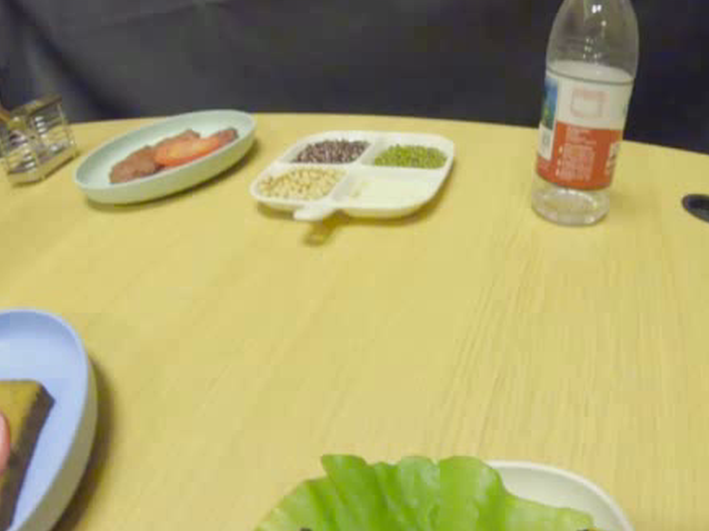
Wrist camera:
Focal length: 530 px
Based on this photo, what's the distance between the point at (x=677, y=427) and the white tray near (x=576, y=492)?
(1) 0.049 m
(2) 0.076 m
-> (2) 0.076 m
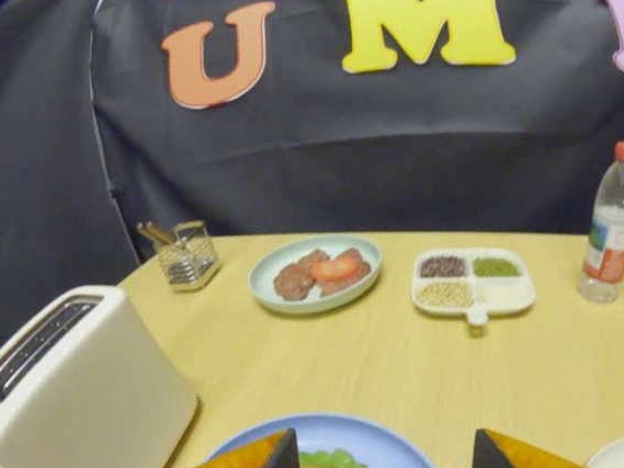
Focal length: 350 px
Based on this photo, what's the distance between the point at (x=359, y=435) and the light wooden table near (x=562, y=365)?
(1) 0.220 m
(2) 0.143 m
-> (1) 0.220 m
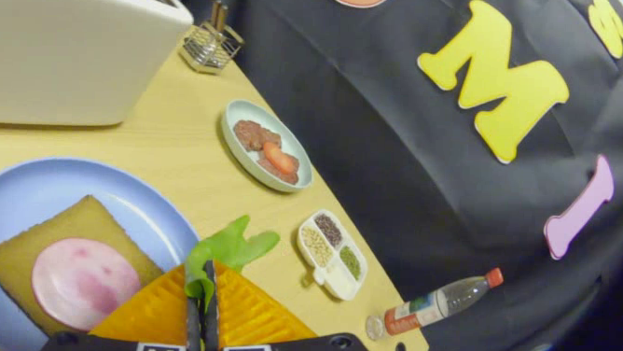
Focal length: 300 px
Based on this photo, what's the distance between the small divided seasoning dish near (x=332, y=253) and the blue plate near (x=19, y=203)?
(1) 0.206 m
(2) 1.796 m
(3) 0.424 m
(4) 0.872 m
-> (3) 0.424 m
